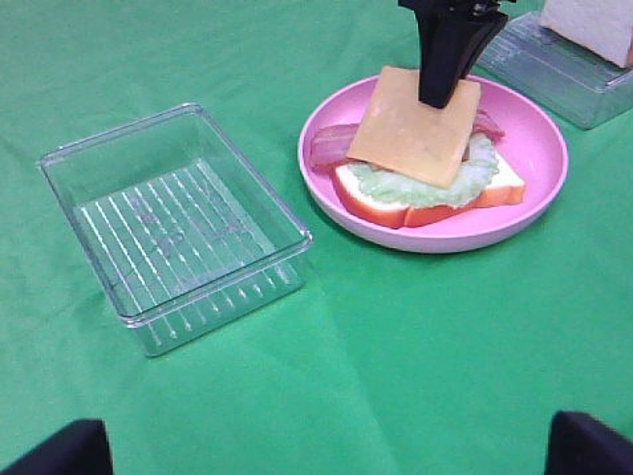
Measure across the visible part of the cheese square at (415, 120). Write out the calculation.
Real size ≈ 8.4 cm
Edge pixels: (368, 106), (468, 137)
Apparent size = √((468 − 368)² + (137 − 106)²) = 105 px
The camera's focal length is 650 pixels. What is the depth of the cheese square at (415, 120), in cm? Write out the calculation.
Depth = focal length × real size ÷ apparent size = 650 × 8.4 ÷ 105 = 52.0 cm
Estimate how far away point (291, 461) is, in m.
0.38
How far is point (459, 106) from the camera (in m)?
0.51
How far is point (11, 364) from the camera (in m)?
0.43
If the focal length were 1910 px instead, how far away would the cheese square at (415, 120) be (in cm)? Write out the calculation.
Depth = focal length × real size ÷ apparent size = 1910 × 8.4 ÷ 105 = 152.8 cm
